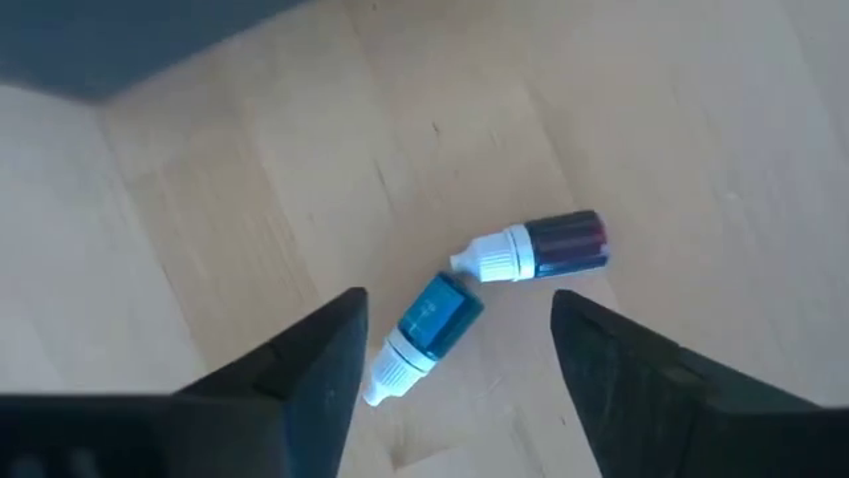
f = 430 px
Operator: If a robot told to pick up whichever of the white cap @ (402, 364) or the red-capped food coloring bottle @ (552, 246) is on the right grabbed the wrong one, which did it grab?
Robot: The white cap
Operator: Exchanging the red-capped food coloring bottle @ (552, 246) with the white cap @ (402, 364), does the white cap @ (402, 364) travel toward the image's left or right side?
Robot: Right
